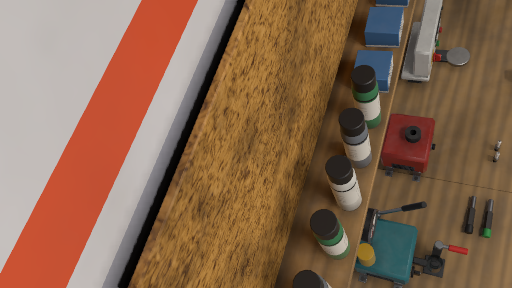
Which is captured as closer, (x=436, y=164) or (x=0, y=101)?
(x=0, y=101)

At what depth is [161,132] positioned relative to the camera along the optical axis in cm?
65.1

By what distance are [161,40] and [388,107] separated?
82.0 centimetres

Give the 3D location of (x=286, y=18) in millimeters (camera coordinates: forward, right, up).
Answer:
(902, 63, 261)

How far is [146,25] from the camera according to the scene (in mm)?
581

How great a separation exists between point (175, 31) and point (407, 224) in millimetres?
1386

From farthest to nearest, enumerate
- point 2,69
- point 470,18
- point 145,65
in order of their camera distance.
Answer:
point 470,18, point 145,65, point 2,69

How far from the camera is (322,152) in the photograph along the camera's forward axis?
4.102 ft

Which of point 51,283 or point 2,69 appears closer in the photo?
point 2,69

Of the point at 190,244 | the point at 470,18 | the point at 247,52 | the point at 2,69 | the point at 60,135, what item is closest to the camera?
the point at 2,69

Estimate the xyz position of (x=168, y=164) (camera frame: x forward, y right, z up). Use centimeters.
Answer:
(68.1, -13.7, -3.2)

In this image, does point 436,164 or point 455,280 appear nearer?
point 455,280

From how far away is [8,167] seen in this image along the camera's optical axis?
1.409 ft

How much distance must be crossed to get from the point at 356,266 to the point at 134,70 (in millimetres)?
1262

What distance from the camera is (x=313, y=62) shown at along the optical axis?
1118mm

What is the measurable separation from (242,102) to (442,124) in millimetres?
1361

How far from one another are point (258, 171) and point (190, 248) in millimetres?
259

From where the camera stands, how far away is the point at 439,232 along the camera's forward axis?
1675mm

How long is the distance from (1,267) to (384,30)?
1.157m

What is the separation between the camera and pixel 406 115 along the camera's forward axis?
176.9 centimetres

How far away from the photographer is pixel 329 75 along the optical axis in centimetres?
128.0

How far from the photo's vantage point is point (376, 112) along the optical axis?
1169mm

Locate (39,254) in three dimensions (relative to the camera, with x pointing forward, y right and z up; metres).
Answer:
(0.481, -0.240, -0.122)
